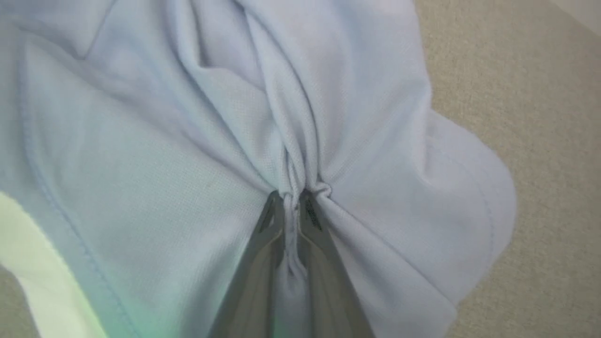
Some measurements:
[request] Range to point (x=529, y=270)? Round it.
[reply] 13 cm
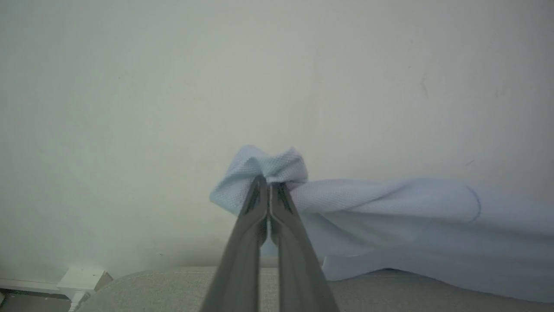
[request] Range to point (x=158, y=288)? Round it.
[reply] 27 cm
